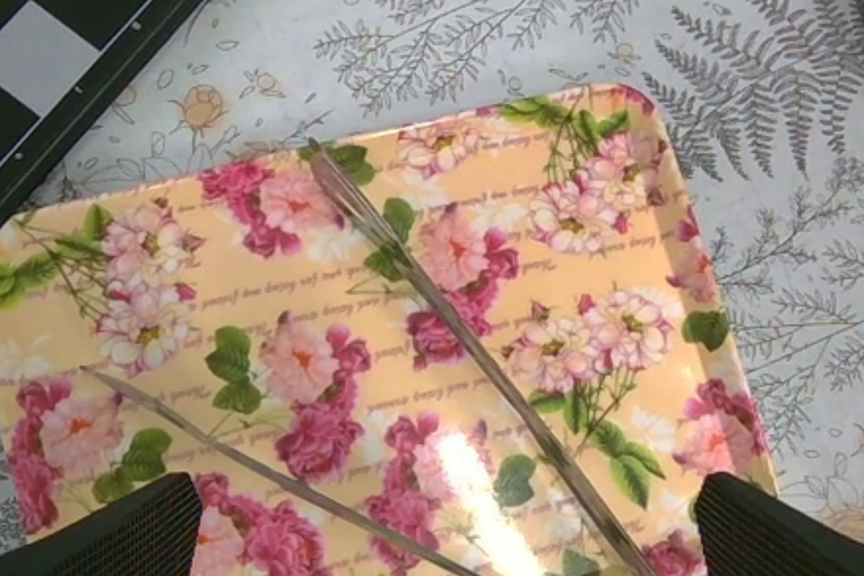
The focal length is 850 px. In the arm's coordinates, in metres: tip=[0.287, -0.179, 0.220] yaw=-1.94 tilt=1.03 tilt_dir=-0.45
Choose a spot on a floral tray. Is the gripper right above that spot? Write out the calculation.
Floral tray: at (197, 284)
Spot straight below the gripper: (386, 497)
Error right in the picture: about -0.081 m
Error up in the picture: about 0.087 m
Picture right, in the arm's axes = (cos(yaw), sin(yaw)) = (cos(-1.94), sin(-1.94)) = (-0.361, -0.933)
Picture up, in the arm's axes = (-sin(yaw), cos(yaw)) = (0.933, -0.361)
Move = error right * picture right + error up * picture up = -0.081 * (-0.361, -0.933) + 0.087 * (0.933, -0.361) = (0.110, 0.044) m
Goal = tip + move = (0.287, -0.179) + (0.110, 0.044) = (0.397, -0.135) m
Length of the move = sqrt(0.110^2 + 0.044^2) = 0.118 m
Lined up (within 0.02 m)? 0.118 >= 0.02, so no
